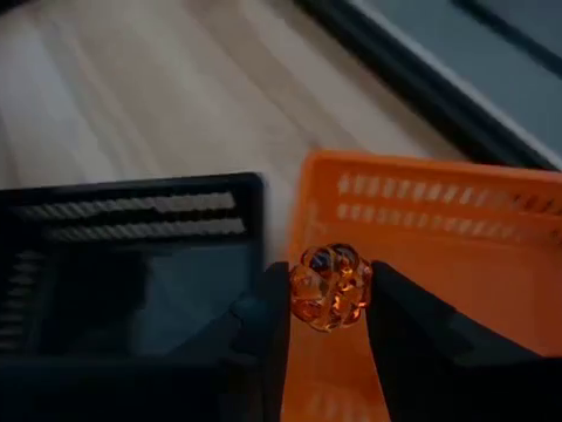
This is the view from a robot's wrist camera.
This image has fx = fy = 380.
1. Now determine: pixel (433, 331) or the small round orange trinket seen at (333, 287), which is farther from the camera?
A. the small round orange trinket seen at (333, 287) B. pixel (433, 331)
A
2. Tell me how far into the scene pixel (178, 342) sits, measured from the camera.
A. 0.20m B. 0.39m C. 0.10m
A
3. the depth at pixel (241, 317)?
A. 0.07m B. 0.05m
A
